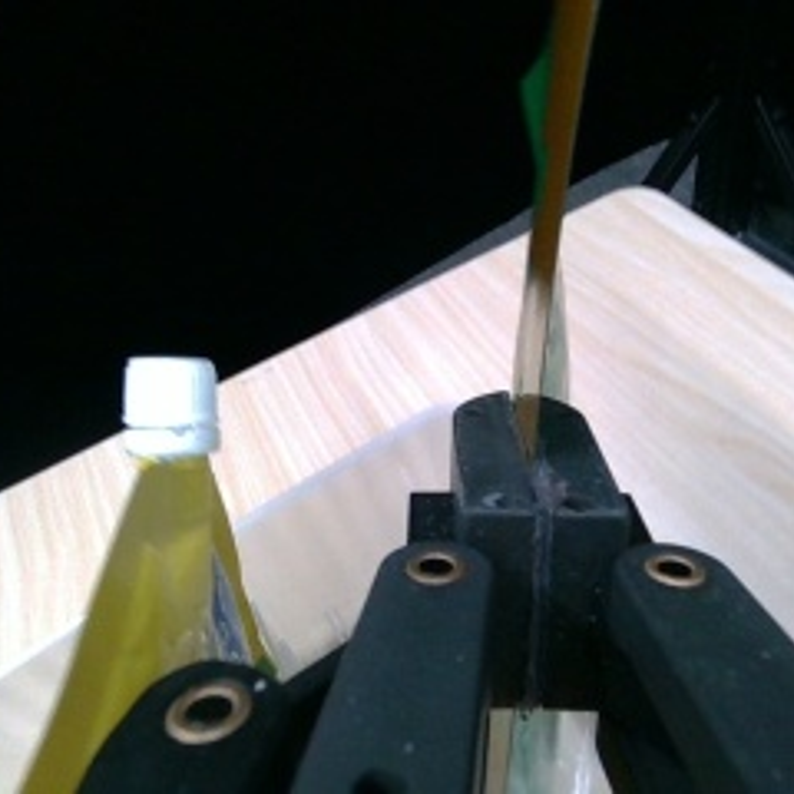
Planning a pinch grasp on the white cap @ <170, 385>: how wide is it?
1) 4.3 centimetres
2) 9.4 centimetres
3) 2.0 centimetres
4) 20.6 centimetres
3
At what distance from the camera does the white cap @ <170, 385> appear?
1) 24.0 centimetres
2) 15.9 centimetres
2
